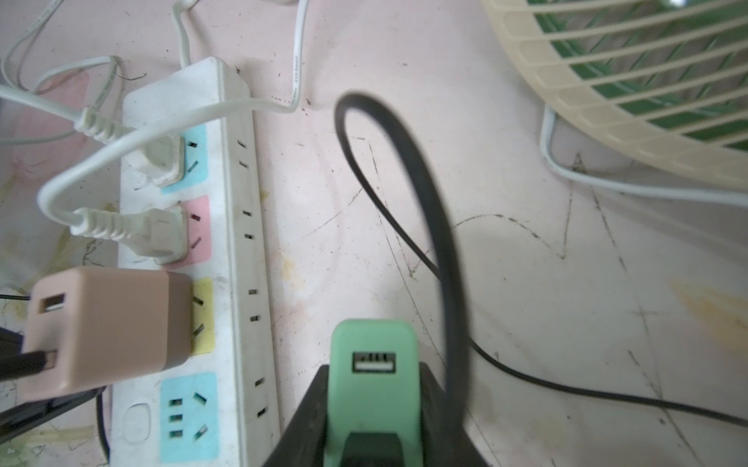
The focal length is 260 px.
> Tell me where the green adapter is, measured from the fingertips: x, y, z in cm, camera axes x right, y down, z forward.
(0.1, -1.1, -2.0)
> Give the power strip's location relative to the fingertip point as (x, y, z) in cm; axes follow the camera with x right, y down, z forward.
(-7.3, 2.1, 2.6)
